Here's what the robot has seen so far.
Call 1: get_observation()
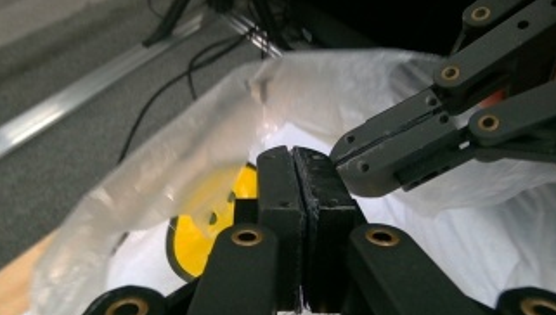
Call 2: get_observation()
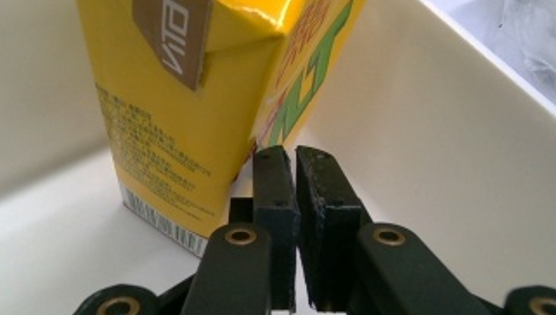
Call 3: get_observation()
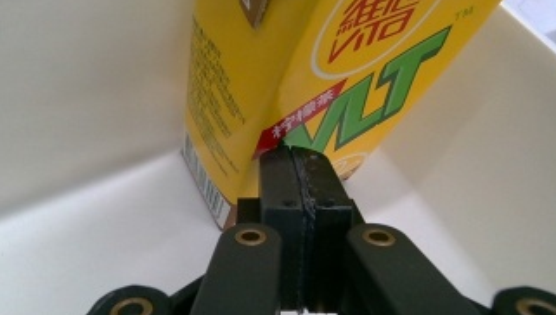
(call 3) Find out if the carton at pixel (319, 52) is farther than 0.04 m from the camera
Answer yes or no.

Yes.

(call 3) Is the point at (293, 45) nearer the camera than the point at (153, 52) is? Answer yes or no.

Yes.

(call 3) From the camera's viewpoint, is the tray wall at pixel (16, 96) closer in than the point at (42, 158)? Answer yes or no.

Yes.

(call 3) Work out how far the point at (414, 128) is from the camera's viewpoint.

The depth is 0.168 m.

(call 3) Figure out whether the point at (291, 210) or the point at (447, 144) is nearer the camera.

The nearer one is the point at (291, 210).

